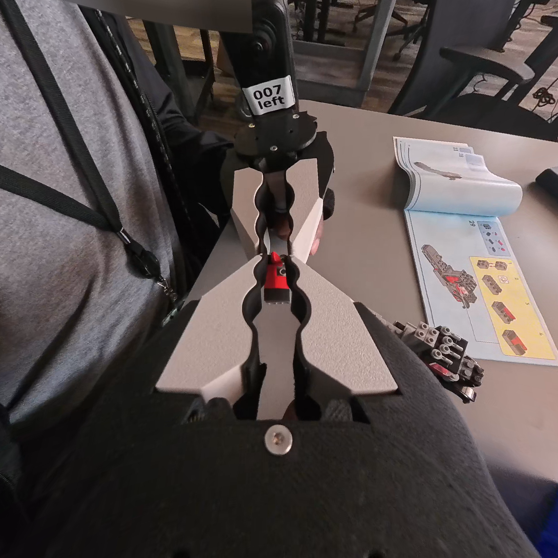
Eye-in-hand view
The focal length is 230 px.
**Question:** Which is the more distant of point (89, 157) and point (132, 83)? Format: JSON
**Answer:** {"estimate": "point (132, 83)"}

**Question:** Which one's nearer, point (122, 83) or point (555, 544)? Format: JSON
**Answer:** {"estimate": "point (555, 544)"}

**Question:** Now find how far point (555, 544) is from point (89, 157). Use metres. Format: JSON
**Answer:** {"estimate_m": 0.442}

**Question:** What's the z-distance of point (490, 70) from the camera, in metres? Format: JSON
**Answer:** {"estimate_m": 0.602}

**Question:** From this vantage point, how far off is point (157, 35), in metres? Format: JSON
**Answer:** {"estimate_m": 1.202}

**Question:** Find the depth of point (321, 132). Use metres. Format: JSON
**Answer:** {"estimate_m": 0.198}

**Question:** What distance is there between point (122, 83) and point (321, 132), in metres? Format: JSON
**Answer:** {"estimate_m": 0.212}

